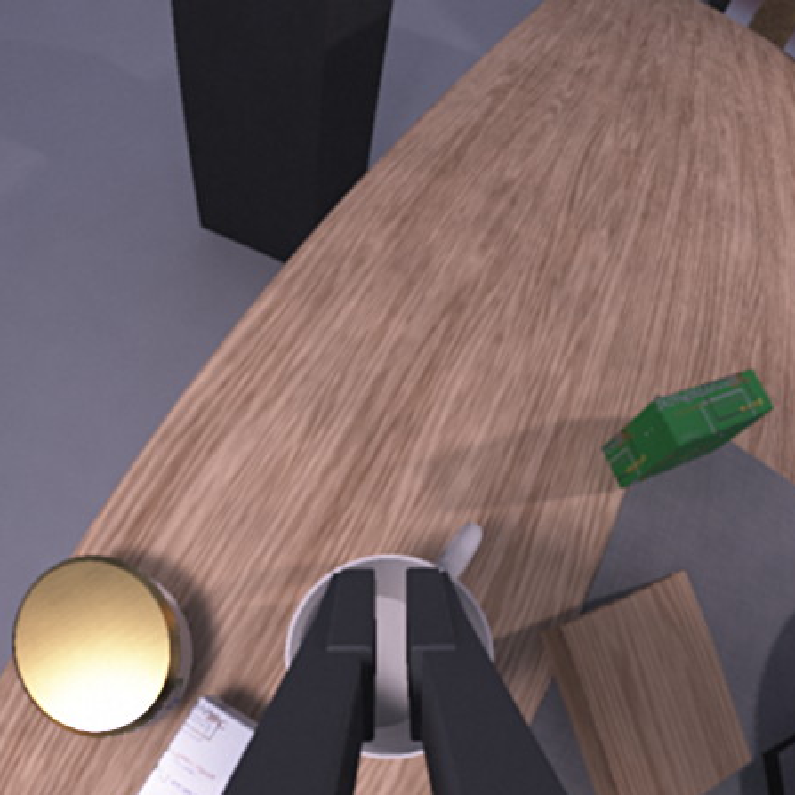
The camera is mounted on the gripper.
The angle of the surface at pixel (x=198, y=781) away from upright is 90 deg.
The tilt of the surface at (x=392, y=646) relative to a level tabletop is 0 deg.
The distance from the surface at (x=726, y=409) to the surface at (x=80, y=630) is 34.5 cm.
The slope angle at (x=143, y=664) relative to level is 0 deg.
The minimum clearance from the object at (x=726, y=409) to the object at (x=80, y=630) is 25.2 cm.
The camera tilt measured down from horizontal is 60 deg.
